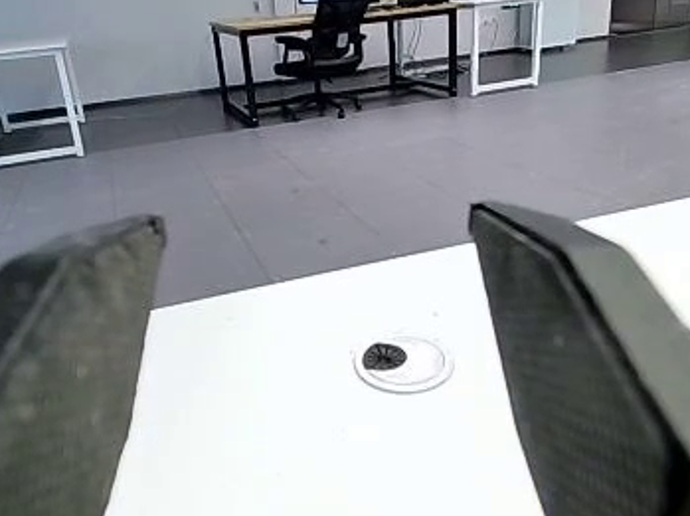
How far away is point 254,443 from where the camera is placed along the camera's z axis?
1.079ft

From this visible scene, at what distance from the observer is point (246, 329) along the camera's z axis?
42.8cm

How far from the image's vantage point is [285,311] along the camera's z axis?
1.480ft

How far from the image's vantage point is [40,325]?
0.204 feet

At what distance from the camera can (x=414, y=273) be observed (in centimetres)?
50.2

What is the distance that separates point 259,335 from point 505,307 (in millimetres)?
347

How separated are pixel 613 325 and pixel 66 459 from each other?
6.1 centimetres

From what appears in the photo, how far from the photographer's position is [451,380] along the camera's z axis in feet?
1.239

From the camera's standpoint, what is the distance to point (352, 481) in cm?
30.6

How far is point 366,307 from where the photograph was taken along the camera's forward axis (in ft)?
1.497

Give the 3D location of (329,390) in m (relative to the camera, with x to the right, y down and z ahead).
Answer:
(-0.010, 0.079, 0.370)

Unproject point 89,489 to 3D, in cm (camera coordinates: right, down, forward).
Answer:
(-3.1, 2.8, 7.2)

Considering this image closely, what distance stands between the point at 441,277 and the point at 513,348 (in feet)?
1.347

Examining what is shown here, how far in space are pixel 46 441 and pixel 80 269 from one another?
0.064 feet

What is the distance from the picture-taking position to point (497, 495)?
29.9cm

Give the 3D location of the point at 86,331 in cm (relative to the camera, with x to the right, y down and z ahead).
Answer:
(-3.2, 0.9, 7.1)
